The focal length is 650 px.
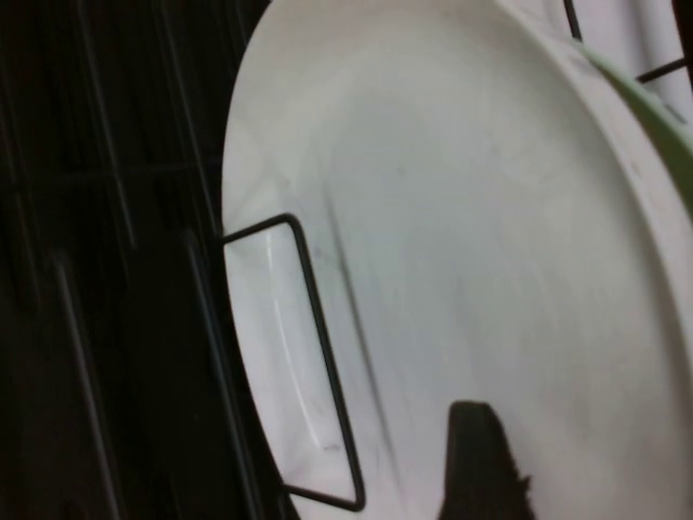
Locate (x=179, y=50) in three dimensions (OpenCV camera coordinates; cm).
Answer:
(-6.0, -8.3, 25.0)

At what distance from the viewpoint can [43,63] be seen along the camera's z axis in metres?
0.229

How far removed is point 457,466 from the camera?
3.53 inches

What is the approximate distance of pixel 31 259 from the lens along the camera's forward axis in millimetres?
223

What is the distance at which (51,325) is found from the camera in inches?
8.86

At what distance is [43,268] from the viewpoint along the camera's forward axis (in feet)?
0.738

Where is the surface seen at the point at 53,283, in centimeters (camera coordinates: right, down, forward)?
(-9.8, 0.5, 22.6)

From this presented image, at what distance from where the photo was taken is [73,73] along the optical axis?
23.3 centimetres

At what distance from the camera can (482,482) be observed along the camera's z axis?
0.086 meters

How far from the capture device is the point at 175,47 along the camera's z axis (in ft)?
0.819

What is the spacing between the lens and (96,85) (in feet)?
0.777

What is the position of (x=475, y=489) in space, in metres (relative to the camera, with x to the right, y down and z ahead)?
(0.018, 0.028, 0.084)
